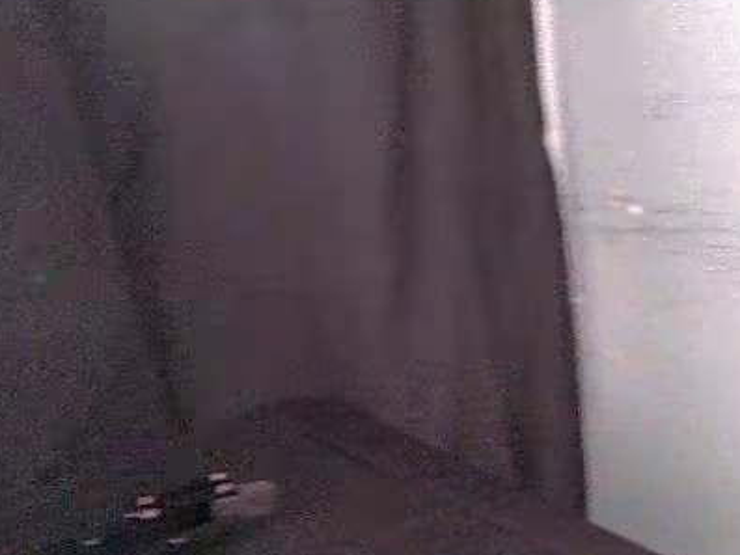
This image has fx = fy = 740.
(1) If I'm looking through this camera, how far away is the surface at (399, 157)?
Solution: 849 millimeters.
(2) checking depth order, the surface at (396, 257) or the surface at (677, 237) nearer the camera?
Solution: The surface at (677, 237).
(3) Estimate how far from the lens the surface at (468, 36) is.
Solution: 825 millimeters.
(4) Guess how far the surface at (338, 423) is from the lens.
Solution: 793 millimeters.
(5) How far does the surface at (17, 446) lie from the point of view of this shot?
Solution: 762 millimeters.
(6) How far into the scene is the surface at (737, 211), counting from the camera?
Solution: 697 millimeters.
